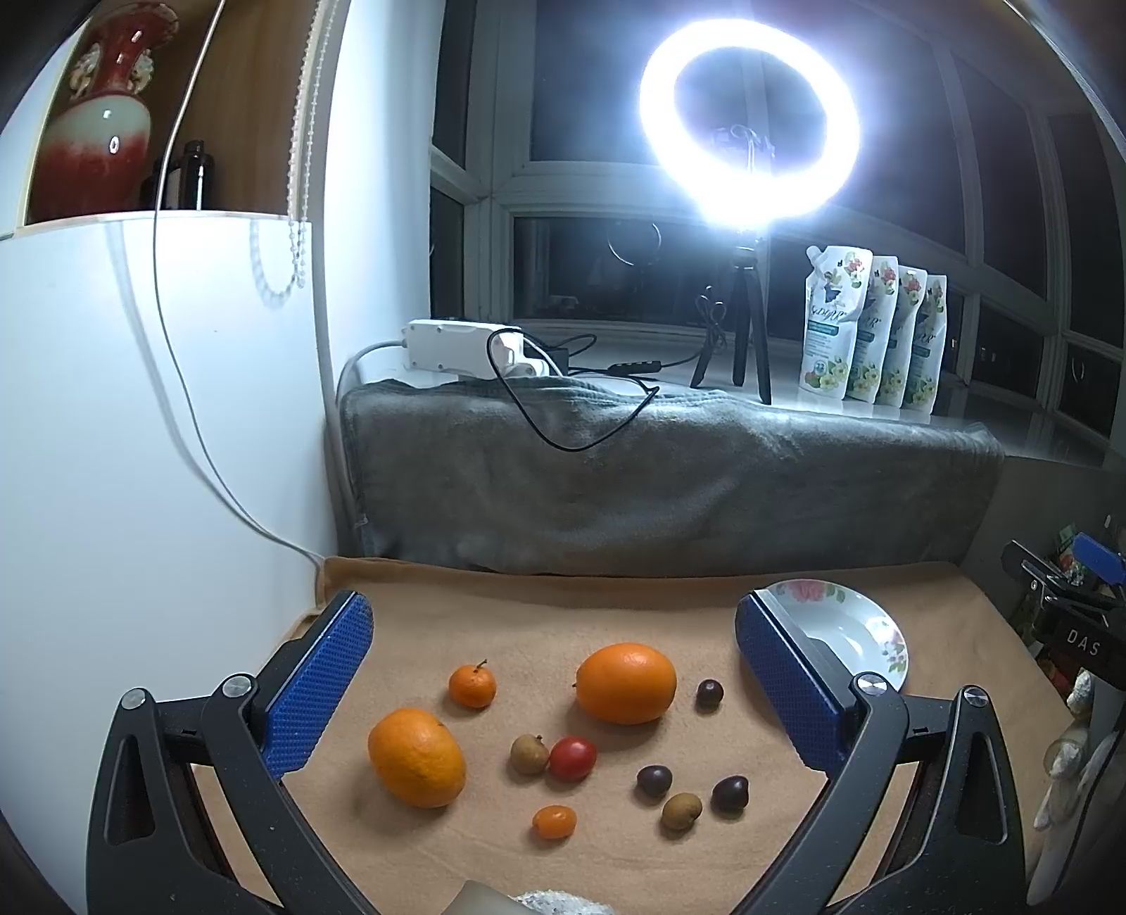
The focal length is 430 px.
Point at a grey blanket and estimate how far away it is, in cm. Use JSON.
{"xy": [713, 484], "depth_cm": 38.0}
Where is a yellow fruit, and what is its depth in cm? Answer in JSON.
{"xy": [416, 757], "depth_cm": 20.6}
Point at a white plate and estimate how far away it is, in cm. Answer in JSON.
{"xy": [834, 614], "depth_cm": 36.0}
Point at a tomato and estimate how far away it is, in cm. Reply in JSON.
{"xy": [572, 757], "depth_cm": 24.3}
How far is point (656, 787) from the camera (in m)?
0.225
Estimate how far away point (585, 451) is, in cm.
38.3
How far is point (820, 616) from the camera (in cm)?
36.4
